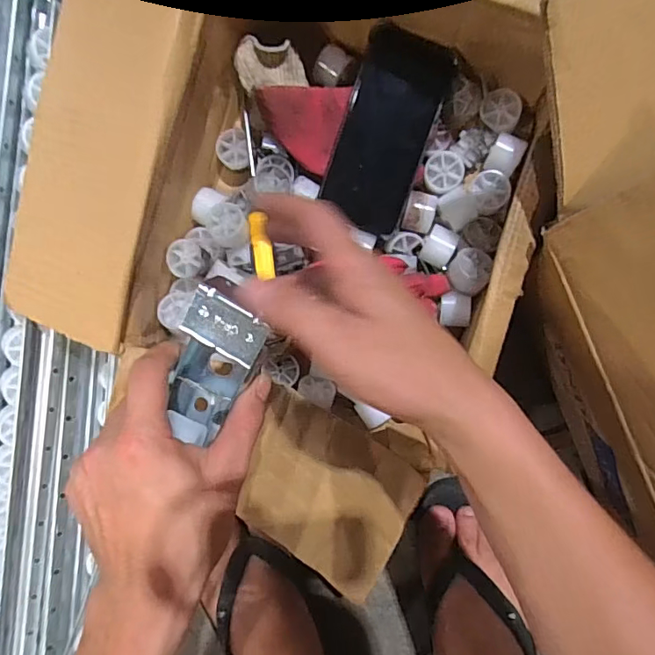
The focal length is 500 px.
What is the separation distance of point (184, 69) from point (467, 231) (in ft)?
0.866

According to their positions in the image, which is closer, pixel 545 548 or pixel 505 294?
pixel 545 548

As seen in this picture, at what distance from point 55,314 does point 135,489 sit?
0.208 metres

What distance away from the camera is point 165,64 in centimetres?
35.8

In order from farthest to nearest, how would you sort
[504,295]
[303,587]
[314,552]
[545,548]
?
[303,587] > [314,552] > [504,295] > [545,548]

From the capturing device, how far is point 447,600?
43.6cm

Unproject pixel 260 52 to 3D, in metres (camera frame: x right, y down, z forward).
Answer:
(-0.058, -0.239, 0.437)

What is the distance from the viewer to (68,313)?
0.391 meters

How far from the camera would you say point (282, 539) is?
1.416 ft

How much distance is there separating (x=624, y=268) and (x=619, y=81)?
11.0 cm

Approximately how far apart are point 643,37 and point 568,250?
126 millimetres

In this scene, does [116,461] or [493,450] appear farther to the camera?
[116,461]

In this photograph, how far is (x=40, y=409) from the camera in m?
0.450

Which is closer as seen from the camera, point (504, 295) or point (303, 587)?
point (504, 295)

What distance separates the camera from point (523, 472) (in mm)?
222

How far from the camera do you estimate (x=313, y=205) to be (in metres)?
0.264

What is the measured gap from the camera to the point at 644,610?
0.681 ft

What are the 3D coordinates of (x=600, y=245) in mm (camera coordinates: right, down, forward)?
(167, -50, 308)

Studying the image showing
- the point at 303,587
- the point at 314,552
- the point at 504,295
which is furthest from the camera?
the point at 303,587

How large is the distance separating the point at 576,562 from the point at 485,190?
1.082 ft

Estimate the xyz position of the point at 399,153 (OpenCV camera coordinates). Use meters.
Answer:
(0.064, -0.153, 0.443)

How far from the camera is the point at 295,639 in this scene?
42.9 centimetres

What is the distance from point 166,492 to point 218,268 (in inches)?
9.94
